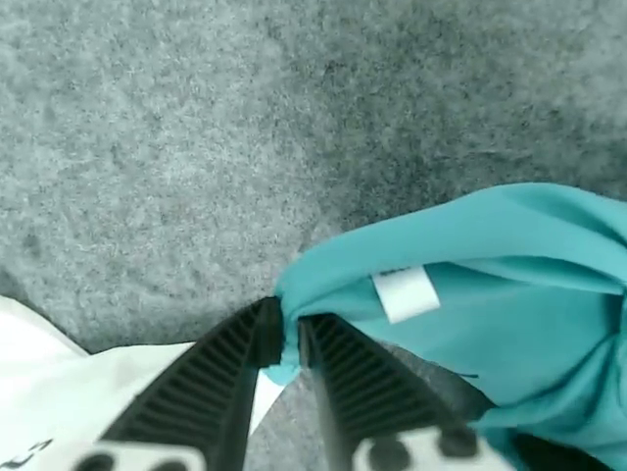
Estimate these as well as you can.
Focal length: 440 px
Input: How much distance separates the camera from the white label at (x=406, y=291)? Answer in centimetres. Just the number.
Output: 12.2
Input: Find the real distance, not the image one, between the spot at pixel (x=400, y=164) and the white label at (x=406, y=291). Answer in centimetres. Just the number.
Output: 7.2
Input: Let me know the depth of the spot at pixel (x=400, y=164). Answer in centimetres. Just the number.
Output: 17.8
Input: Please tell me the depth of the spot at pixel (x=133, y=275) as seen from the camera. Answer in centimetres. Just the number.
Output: 18.9
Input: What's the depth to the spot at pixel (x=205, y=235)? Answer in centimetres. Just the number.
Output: 18.5
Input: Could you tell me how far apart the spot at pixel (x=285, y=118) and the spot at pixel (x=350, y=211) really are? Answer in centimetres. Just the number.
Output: 4.5
